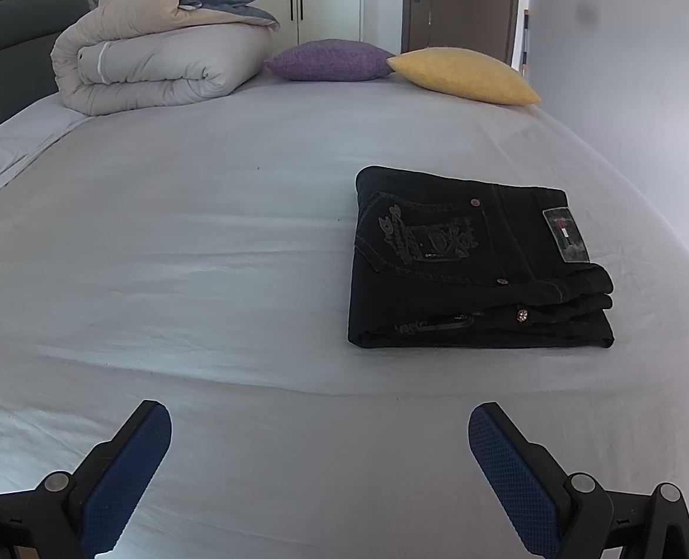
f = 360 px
Distance of the purple cushion seen at 330,59 from camera < 60 inches?
A: No
B: Yes
B
When you look at this photo, can you tell me which of the two, the white bed sheet seen at 189,251 or the yellow cushion seen at 460,75, is positioned farther away from the camera that took it?
A: the yellow cushion
B: the white bed sheet
A
Estimate the camera's range to the point at 76,47.
A: 29.3 inches
B: 15.2 inches
A
Estimate the camera's range to the rolled beige duvet seen at 159,50.
A: 57.6 inches
B: 30.4 inches
B
